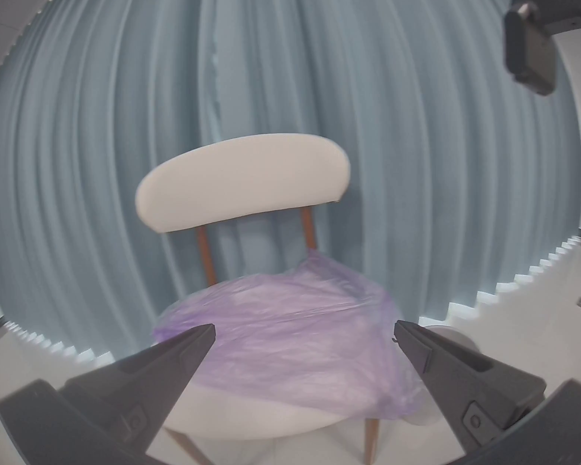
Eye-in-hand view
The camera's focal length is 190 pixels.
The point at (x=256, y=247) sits 0.566 m from the camera.
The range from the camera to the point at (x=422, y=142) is 0.462 m.
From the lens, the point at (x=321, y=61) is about 0.468 m away.
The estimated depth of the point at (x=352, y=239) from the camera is 0.559 m.
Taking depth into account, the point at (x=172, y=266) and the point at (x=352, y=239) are 0.545 m apart.
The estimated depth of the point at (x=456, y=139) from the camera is 0.467 m.
